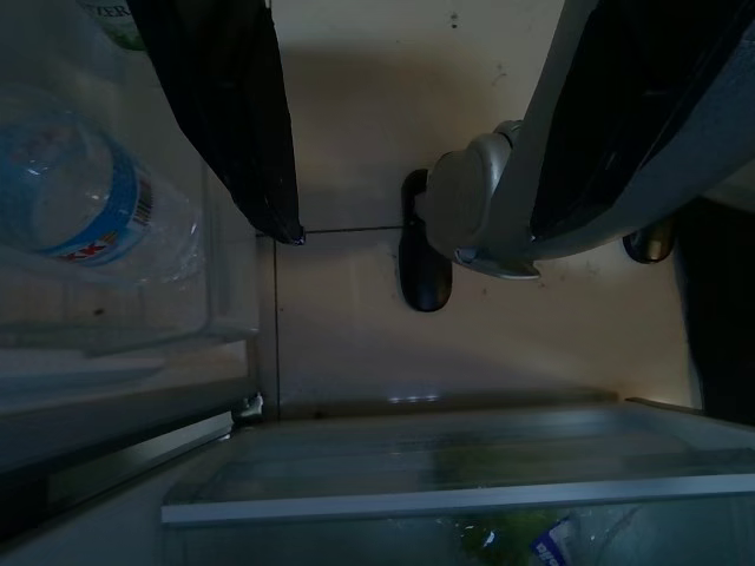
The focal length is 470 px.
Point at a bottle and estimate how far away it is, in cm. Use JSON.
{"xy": [83, 205], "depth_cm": 16.8}
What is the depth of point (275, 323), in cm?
62.0
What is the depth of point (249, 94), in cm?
7.6
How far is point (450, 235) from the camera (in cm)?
43.4
